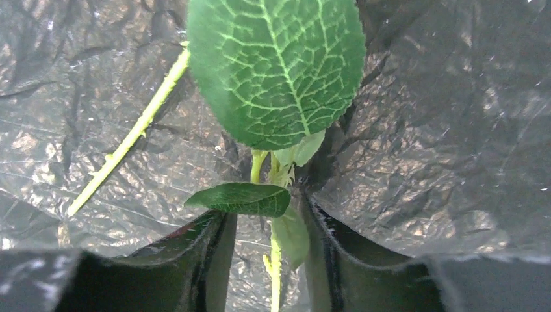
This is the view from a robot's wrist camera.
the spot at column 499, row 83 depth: 12.4 cm
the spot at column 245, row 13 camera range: 5.4 cm
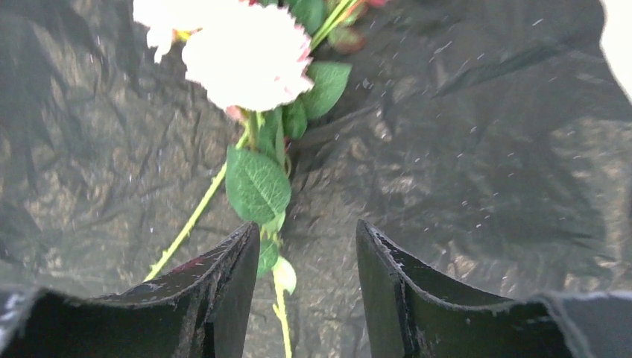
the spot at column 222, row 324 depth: 8.7 cm
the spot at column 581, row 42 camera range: 25.1 cm
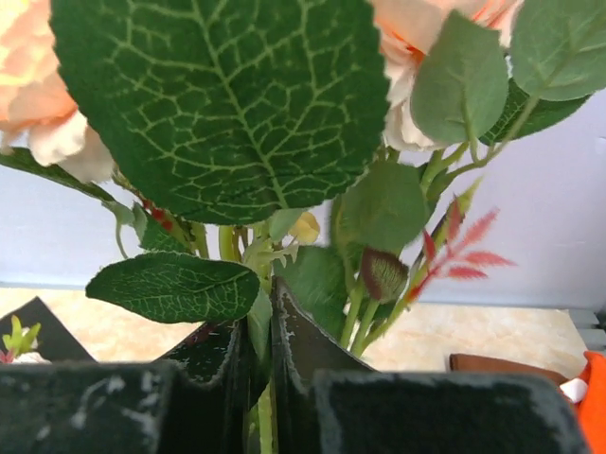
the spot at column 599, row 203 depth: 43.0 cm
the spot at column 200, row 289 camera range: 9.6 cm
